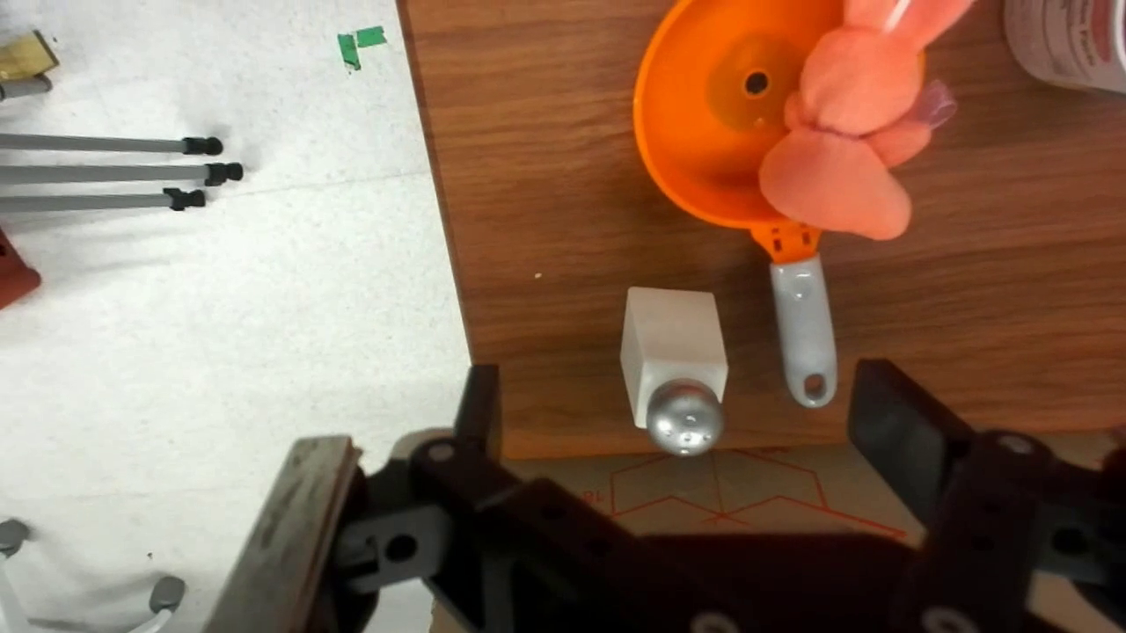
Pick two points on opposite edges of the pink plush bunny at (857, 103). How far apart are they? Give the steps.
Actual size ~ 4.1 cm
Endpoints: (799, 87), (933, 125)
Size in pixels = sqrt((933 - 799)**2 + (125 - 87)**2) = 139 px
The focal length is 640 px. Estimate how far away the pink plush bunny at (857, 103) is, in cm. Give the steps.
Depth = focal length * actual size / size in pixels = 640 * 4.1 / 139 = 18.9 cm
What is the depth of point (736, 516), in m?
0.31
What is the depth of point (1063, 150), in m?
0.24
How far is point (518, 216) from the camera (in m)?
0.27
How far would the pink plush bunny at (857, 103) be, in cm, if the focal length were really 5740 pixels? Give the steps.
Depth = focal length * actual size / size in pixels = 5740 * 4.1 / 139 = 169.3 cm
